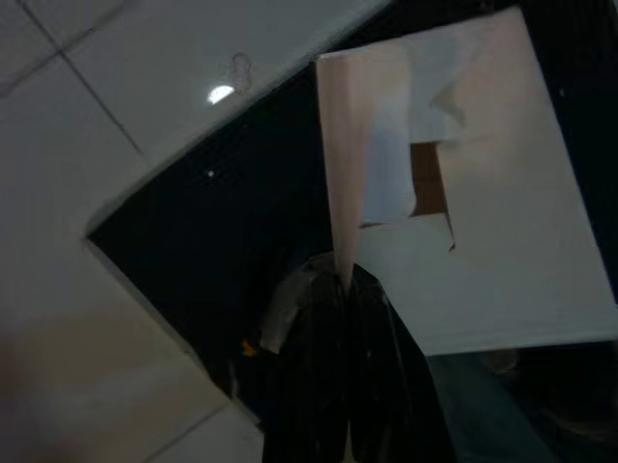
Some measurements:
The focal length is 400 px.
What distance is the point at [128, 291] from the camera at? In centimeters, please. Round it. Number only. 70
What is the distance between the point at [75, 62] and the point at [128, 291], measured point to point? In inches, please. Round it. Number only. 15
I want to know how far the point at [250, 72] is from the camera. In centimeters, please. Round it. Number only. 65
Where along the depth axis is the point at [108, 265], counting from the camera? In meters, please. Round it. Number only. 0.68
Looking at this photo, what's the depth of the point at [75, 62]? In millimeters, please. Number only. 633
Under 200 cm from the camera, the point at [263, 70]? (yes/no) yes
